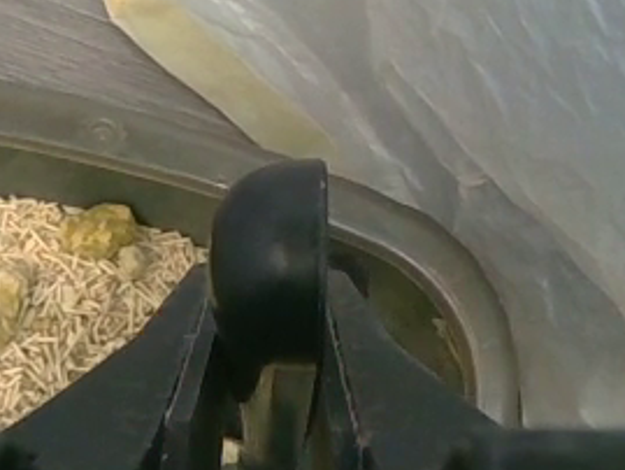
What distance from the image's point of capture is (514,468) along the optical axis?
0.115 feet

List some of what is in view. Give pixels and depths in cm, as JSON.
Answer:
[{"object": "black plastic scoop", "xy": [270, 238], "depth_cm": 10.9}]

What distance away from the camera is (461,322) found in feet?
0.695

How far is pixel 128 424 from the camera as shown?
0.084 metres

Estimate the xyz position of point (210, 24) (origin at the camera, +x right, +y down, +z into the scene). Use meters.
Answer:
(-0.034, -0.069, 0.297)

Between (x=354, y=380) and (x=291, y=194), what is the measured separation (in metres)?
0.027

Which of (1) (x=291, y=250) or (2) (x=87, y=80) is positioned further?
(2) (x=87, y=80)

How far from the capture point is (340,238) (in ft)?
0.700

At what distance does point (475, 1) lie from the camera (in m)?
0.169

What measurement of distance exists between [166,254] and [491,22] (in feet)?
0.543

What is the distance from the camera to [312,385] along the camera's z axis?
0.387 feet

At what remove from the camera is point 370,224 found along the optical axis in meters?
0.215

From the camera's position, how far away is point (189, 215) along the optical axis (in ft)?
0.969

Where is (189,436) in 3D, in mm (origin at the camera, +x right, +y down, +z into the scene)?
(-11, 18, 83)

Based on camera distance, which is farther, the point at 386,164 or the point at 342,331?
the point at 386,164

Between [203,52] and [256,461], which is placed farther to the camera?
[203,52]
